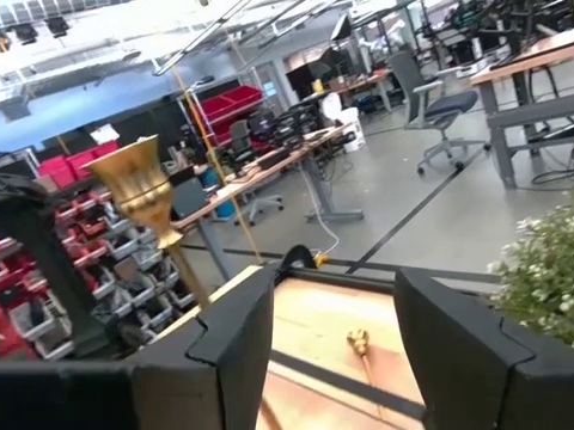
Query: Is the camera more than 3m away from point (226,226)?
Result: yes
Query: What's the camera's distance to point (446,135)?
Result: approx. 400.9cm
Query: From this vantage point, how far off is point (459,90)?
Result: approx. 350.5cm
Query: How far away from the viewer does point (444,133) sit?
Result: approx. 381.0cm
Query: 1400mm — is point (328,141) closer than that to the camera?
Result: no
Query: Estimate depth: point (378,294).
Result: approx. 68.6cm
